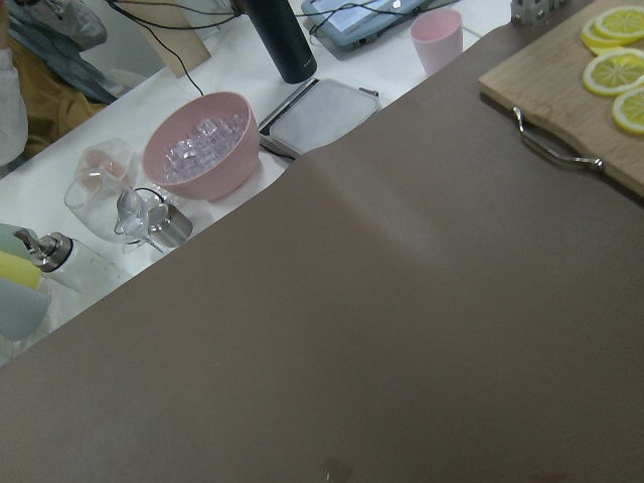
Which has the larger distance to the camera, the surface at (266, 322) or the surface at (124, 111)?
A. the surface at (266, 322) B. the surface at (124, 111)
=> B
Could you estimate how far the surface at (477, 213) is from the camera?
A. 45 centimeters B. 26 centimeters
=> A
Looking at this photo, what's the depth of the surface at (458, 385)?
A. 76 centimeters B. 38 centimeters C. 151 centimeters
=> B
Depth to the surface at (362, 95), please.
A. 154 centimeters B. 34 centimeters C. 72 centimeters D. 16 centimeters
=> C
